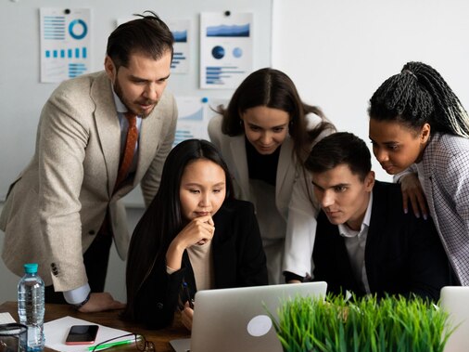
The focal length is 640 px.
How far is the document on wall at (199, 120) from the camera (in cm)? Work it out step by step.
Edges: (175, 100), (228, 100)
Actual size across the view ≈ 24.7 cm
Size in pixels = 228 − 175 = 53 px
Distance = focal length × actual size / size in pixels = 640 × 24.7 / 53 = 298.3 cm
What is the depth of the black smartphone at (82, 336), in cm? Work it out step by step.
Edges: (67, 335), (97, 334)
Actual size across the view ≈ 8.3 cm
Size in pixels = √((97 − 67)² + (335 − 334)²) = 30 px
Distance = focal length × actual size / size in pixels = 640 × 8.3 / 30 = 177.1 cm
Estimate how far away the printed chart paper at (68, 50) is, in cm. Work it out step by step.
Edges: (59, 7), (59, 83)
Actual size across the view ≈ 34.8 cm
Size in pixels = 83 − 7 = 76 px
Distance = focal length × actual size / size in pixels = 640 × 34.8 / 76 = 293.1 cm
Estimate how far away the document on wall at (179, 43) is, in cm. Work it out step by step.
Edges: (179, 19), (179, 74)
Actual size across the view ≈ 24.9 cm
Size in pixels = 74 − 19 = 55 px
Distance = focal length × actual size / size in pixels = 640 × 24.9 / 55 = 289.7 cm
